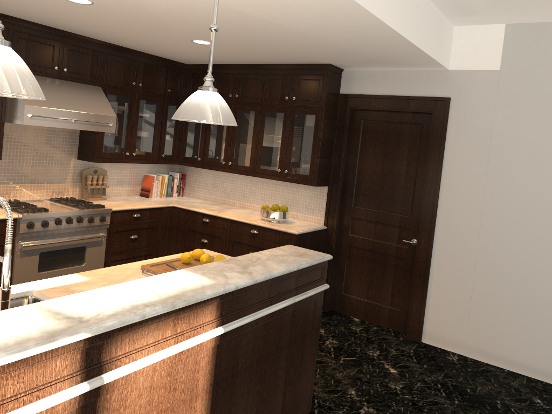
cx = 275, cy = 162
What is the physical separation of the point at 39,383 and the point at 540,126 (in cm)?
405

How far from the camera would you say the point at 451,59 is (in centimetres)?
445

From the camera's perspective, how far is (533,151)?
13.3ft

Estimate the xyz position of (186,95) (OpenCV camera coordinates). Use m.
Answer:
(-1.11, -0.82, 5.90)

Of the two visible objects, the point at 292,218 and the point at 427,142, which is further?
the point at 292,218

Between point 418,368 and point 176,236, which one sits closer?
point 418,368

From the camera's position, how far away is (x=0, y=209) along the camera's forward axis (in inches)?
164

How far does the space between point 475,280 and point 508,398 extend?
3.27 feet

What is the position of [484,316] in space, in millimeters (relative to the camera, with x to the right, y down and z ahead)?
(1855, 1372, 4237)

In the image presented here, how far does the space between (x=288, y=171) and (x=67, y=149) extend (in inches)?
92.1

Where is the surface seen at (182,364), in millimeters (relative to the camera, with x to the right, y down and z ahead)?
(-384, 831, 1952)

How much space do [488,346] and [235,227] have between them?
8.60 feet

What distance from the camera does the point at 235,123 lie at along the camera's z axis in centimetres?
228

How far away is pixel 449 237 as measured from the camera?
4.42 metres

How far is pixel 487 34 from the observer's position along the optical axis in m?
4.28

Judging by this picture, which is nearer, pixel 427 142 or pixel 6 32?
pixel 6 32

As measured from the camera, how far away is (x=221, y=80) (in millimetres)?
5606

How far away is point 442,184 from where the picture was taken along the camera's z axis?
446 cm

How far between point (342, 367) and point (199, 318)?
2255 mm

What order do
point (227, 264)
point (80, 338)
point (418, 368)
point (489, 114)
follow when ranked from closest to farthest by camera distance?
point (80, 338), point (227, 264), point (418, 368), point (489, 114)

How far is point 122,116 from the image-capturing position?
519 cm

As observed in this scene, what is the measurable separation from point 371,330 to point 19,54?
417cm

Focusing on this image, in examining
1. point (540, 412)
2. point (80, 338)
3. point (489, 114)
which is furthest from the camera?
point (489, 114)
